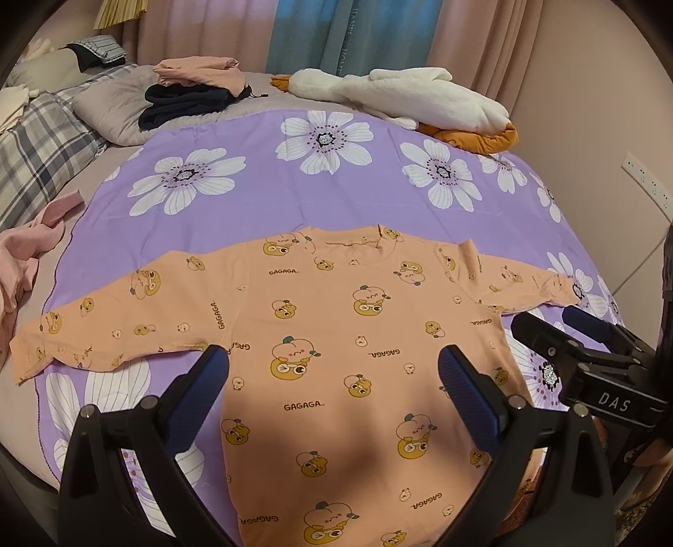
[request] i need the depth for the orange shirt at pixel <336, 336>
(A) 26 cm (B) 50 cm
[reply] A
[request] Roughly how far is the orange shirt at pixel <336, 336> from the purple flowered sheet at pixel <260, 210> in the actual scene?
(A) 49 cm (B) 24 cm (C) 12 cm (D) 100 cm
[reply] B
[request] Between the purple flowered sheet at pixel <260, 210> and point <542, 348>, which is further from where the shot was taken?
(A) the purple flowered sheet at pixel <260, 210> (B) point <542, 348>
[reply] A
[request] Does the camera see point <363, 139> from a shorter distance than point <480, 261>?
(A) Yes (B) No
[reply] B
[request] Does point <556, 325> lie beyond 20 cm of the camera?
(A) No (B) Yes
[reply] B
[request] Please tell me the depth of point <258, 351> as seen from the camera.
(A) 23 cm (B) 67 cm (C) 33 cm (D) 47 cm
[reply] A
